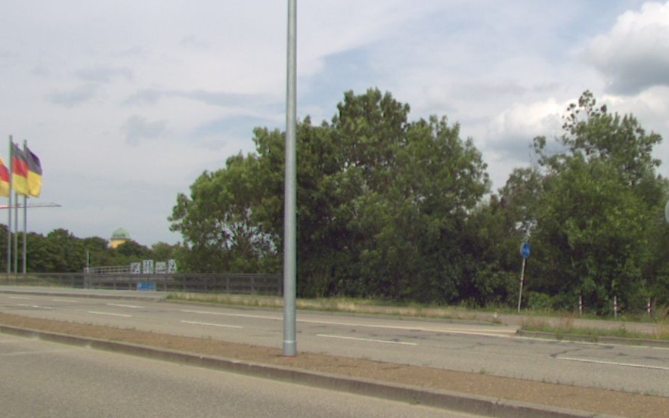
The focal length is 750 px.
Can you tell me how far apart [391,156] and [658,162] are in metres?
19.3

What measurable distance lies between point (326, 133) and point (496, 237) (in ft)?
32.7

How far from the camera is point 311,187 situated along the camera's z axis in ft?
114

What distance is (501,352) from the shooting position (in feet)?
42.5

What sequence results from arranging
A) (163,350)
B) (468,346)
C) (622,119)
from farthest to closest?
(622,119) > (468,346) > (163,350)

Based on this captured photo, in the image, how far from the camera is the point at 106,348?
42.1 feet

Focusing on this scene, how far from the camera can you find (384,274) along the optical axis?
33.9m

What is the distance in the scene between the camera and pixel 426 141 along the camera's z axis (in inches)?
1295

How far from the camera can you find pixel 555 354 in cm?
1269

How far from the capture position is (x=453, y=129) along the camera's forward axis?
3247 cm

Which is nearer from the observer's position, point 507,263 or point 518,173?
point 507,263

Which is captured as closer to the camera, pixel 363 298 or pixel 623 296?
pixel 623 296

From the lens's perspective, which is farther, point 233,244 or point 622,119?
point 233,244

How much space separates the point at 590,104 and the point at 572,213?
782 inches

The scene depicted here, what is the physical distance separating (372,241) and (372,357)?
29026 mm

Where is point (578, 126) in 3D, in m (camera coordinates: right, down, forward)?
(14.72, -4.82, 44.36)

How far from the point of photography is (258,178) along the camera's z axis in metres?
36.3

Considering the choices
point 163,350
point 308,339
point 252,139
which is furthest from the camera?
point 252,139

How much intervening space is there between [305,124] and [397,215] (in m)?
7.38

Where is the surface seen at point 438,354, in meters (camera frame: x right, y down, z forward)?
(1.71, 2.32, 12.14)

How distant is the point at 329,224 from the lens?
1372 inches

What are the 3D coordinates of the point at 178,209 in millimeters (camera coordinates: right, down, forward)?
(-8399, 22, 42276)

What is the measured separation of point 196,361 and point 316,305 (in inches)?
774
